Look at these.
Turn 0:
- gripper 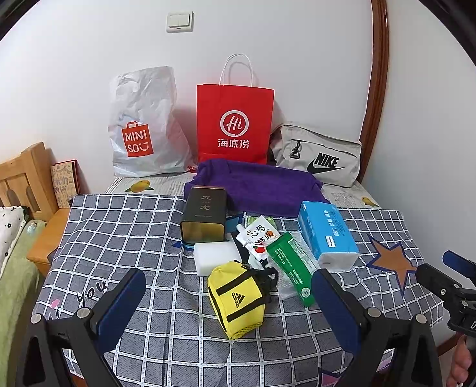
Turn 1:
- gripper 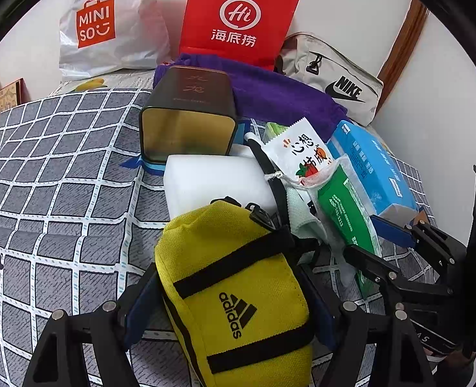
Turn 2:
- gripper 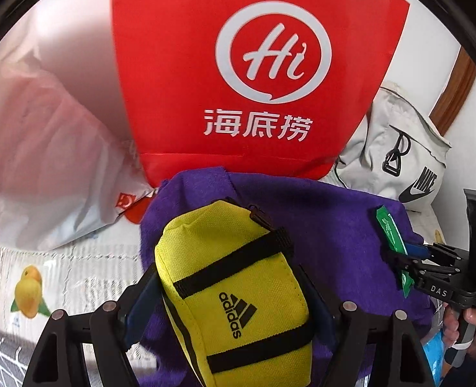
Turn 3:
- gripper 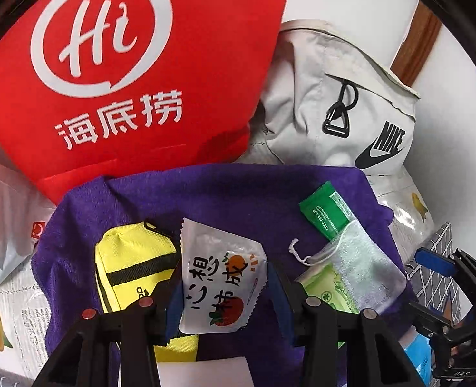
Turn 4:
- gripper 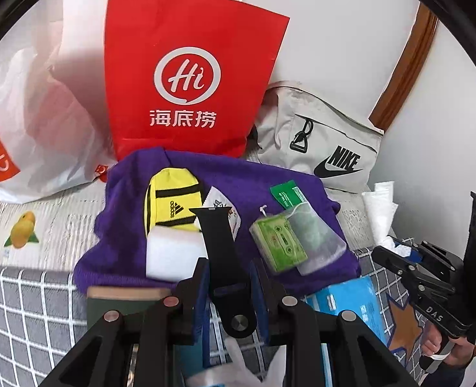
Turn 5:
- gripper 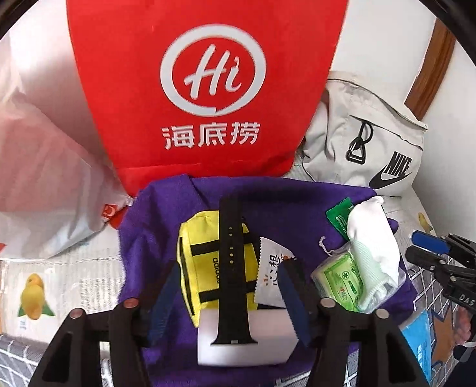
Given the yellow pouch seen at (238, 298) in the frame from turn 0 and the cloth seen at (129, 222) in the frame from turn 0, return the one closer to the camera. the yellow pouch
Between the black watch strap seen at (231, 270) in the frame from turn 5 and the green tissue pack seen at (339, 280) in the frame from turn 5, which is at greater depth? the green tissue pack
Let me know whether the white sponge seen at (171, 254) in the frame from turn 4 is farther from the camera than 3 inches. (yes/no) yes
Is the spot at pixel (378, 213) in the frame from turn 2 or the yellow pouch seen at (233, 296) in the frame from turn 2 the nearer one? the yellow pouch seen at (233, 296) in the frame from turn 2
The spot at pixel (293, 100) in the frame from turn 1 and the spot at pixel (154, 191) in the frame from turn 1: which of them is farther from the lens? the spot at pixel (293, 100) in the frame from turn 1
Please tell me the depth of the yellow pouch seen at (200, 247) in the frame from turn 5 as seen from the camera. 7.1 inches
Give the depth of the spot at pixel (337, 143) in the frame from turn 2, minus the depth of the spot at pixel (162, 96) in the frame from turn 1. 1.9 inches
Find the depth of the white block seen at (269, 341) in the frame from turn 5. 4.6 inches
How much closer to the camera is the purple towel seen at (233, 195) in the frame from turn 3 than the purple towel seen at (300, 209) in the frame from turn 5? 2.7 inches
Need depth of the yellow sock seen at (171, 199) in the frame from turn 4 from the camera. 9.7 inches
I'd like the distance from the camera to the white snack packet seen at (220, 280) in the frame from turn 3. 3.8 inches
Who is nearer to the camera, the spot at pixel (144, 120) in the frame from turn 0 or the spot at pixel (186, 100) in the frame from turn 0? the spot at pixel (144, 120) in the frame from turn 0
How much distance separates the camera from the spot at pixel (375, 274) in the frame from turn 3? 6.4 inches
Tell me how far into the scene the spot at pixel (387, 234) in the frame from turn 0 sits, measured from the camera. 17.2 inches
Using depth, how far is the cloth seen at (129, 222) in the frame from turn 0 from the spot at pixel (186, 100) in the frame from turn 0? 18.1 inches
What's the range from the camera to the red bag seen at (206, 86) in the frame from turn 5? 5.8 inches
